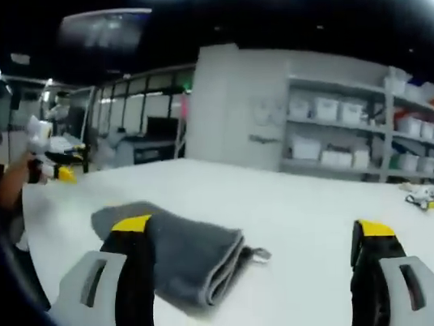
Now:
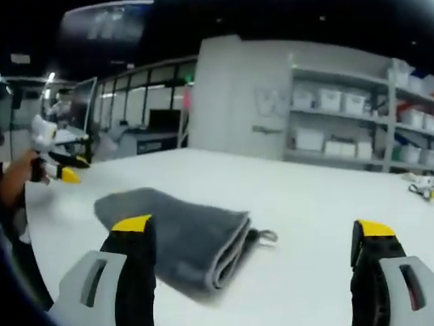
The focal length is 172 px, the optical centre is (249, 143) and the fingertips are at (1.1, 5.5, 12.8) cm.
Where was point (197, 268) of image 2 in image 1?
[191, 284]
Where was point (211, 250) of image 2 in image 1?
[205, 266]
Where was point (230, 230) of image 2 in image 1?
[224, 247]
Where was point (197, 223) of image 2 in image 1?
[191, 239]
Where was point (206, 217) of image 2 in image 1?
[201, 234]
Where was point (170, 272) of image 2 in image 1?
[164, 288]
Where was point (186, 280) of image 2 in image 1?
[180, 296]
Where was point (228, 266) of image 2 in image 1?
[221, 283]
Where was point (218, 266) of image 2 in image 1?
[211, 283]
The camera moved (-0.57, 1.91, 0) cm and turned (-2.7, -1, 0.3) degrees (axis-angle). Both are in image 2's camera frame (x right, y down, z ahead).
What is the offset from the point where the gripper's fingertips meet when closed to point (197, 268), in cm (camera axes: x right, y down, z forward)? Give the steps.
Same point in image 1: (191, 284)
Lens distortion: too large to triangulate
Estimated depth ≈ 17.1 cm
Right of the camera ≈ -6.7 cm
Down from the camera ≈ 16.0 cm
Offset = (right, down, depth) - fingertips = (-6.7, 16.0, 17.1) - (1.1, 5.5, 12.8) = (-7.8, 10.5, 4.3) cm
Between the fingers? no
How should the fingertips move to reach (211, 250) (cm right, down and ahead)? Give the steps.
Same point in image 1: (205, 266)
Lens distortion: too large to triangulate
Estimated depth ≈ 21.0 cm
Right of the camera ≈ -5.5 cm
Down from the camera ≈ 15.4 cm
Offset = (right, down, depth) - fingertips = (-5.5, 15.4, 21.0) - (1.1, 5.5, 12.8) = (-6.6, 9.9, 8.2) cm
Between the fingers? no
